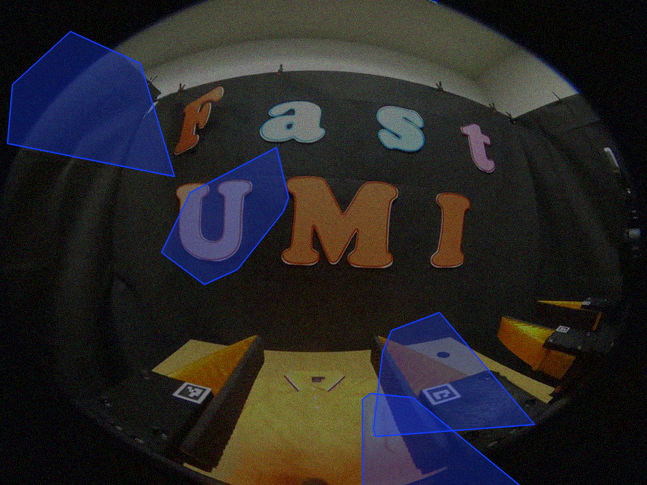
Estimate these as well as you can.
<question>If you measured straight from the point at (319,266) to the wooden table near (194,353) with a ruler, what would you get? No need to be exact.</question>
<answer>0.54 m</answer>
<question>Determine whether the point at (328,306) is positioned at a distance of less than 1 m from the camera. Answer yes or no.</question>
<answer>yes</answer>
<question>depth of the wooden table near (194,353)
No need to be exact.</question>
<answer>0.53 m</answer>
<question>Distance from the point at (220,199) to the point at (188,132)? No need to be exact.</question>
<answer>0.37 m</answer>
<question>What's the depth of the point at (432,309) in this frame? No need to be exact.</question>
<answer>0.63 m</answer>
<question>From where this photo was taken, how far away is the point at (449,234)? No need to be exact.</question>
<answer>0.63 m</answer>
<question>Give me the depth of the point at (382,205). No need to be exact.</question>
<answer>0.61 m</answer>
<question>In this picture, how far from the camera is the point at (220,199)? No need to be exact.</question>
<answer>0.58 m</answer>
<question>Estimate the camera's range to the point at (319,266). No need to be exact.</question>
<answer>0.60 m</answer>
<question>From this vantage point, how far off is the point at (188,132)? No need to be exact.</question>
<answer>0.58 m</answer>
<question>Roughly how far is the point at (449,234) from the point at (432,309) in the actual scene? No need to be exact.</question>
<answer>0.29 m</answer>
